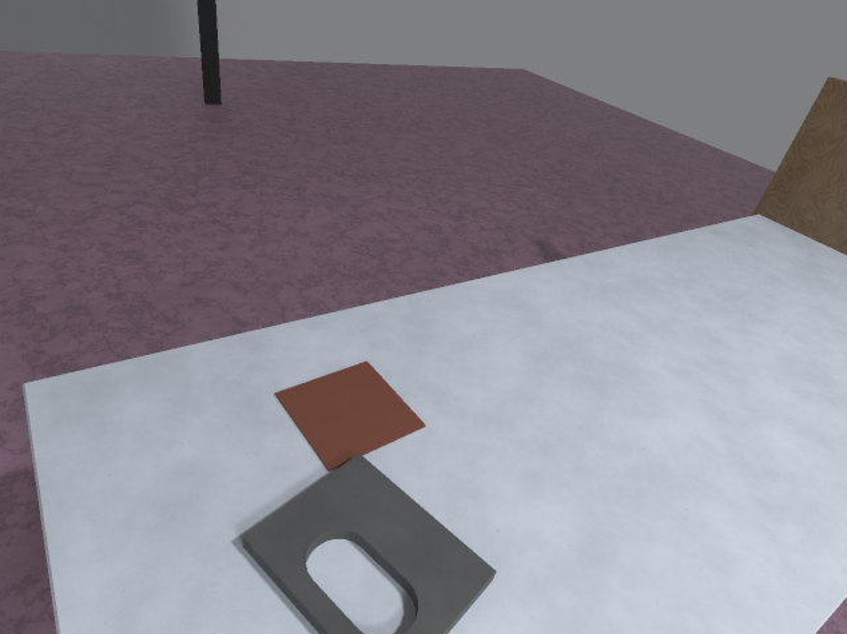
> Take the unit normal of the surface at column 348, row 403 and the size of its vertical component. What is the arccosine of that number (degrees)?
0°.
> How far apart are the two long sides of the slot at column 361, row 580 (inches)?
2 inches.
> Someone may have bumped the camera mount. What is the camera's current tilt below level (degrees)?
35°.
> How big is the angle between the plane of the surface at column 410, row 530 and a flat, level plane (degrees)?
0°.
